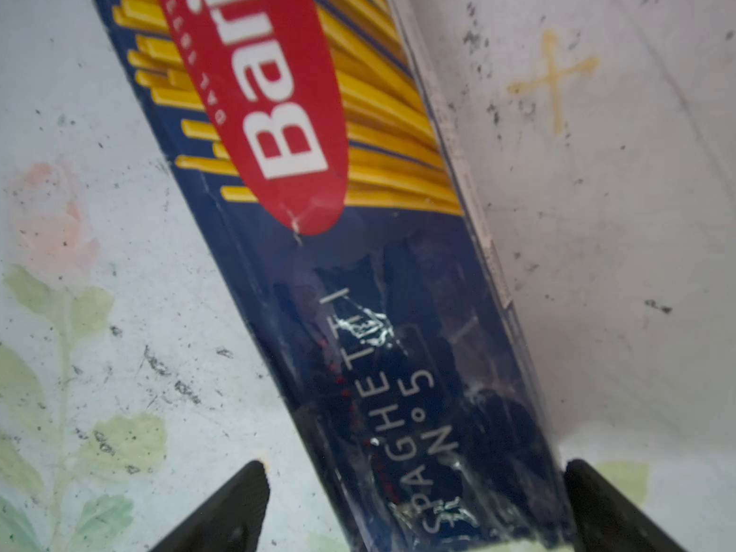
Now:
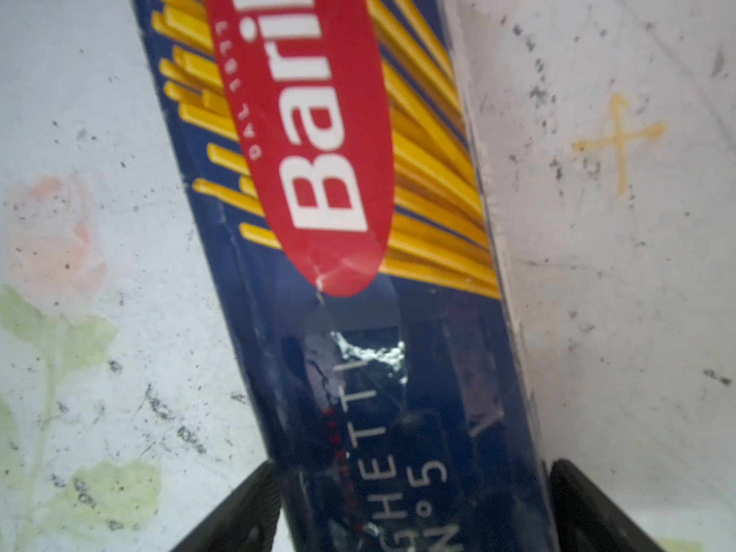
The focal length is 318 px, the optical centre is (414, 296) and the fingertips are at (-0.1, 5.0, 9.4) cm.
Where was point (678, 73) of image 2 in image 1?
[608, 3]
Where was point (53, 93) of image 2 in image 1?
[34, 83]
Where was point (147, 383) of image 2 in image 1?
[144, 344]
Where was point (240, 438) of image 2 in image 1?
[228, 388]
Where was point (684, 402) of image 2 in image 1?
[627, 332]
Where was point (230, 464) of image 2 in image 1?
[222, 412]
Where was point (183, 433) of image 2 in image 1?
[180, 386]
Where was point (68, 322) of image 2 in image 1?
[72, 294]
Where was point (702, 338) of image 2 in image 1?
[642, 270]
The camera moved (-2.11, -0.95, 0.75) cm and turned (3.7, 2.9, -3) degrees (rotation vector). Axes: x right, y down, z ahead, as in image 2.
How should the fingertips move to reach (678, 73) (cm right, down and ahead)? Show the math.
In image 1: (608, 3)
Lens distortion: small
Without the rotation = (608, 3) rotated by (-3.7, -2.9, 3) degrees = (590, 55)
Disparity in x = 590 - 678 = -88 px
Pixels from centre = 590 - 414 = 176 px
Depth = (focal length * move right - pixels from centre * move ahead) / disparity = (318 * (-2.11) - 176 * 0.75) / (-88) = (-670.98 - 132) / (-88) = -802.98 / (-88) = 9.1 cm
Right of the camera ≈ 7.6 cm
Down from the camera ≈ -6.0 cm
Offset = (right, down, depth) - fingertips = (7.6, -6.0, 9.1) - (-0.1, 5.0, 9.4) = (7.7, -11.0, -0.3) cm
Between the fingers? no
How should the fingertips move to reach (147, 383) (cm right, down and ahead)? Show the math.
In image 1: (144, 344)
Lens distortion: small
Without the rotation = (144, 344) rotated by (-3.7, -2.9, 3) degrees = (109, 352)
Disparity in x = 109 - 147 = -38 px
Pixels from centre = 109 - 414 = -305 px
Depth = (focal length * move right - pixels from centre * move ahead) / disparity = (318 * (-2.11) - (-305) * 0.75) / (-38) = (-670.98 - (-228.75)) / (-38) = -442.23 / (-38) = 11.6 cm
Right of the camera ≈ -9.8 cm
Down from the camera ≈ 2.9 cm
Offset = (right, down, depth) - fingertips = (-9.8, 2.9, 11.6) - (-0.1, 5.0, 9.4) = (-9.7, -2.1, 2.2) cm
Between the fingers? no
